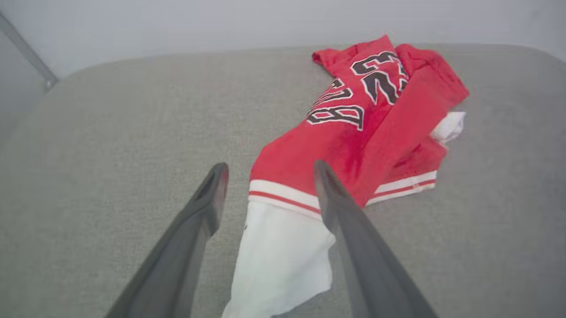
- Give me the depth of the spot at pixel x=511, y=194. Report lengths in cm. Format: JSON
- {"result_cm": 22.8}
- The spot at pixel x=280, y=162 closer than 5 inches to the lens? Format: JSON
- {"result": false}
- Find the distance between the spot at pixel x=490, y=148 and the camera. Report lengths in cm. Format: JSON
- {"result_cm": 26.0}
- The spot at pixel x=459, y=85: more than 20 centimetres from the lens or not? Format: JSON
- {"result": true}
